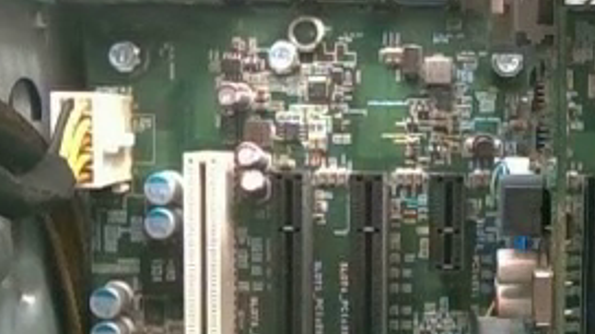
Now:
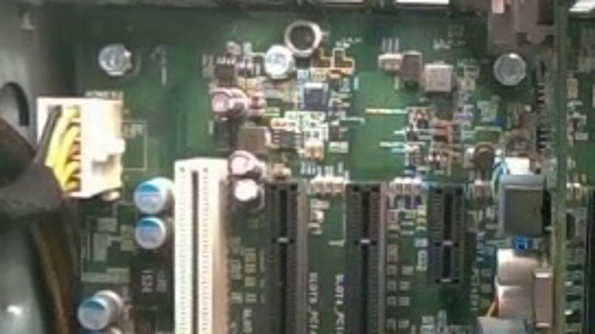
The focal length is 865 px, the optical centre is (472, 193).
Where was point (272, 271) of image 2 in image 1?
[278, 260]
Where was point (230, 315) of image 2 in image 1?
[238, 303]
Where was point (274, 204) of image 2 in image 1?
[280, 193]
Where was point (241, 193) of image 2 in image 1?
[248, 183]
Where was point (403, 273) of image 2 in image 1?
[405, 261]
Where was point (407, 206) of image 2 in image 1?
[409, 195]
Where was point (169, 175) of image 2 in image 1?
[177, 167]
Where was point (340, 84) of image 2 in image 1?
[342, 77]
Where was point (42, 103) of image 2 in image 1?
[55, 97]
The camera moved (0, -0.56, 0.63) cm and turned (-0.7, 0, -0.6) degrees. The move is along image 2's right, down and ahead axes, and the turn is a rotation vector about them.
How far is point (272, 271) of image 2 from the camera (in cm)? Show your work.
Match in image 1: (278, 260)
Lens distortion: small
Without the rotation = (278, 260) rotated by (0.7, 0, 0.6) degrees = (278, 247)
Shift in y = 247 - 271 = -24 px
Pixels from centre = 247 - 193 = 54 px
Depth = (focal length · move down - pixels from centre · move ahead) / shift = (865 · (-0.56) - 54 · 0.63) / (-24) = (-484.4 - 34.02) / (-24) = -518.42 / (-24) = 21.6 cm
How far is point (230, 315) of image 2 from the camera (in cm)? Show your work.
Match in image 1: (238, 303)
Lens distortion: small
Without the rotation = (238, 303) rotated by (0.7, 0, 0.6) degrees = (237, 290)
Shift in y = 290 - 315 = -25 px
Pixels from centre = 290 - 193 = 97 px
Depth = (focal length · move down - pixels from centre · move ahead) / shift = (865 · (-0.56) - 97 · 0.63) / (-25) = (-484.4 - 61.11) / (-25) = -545.51 / (-25) = 21.8 cm
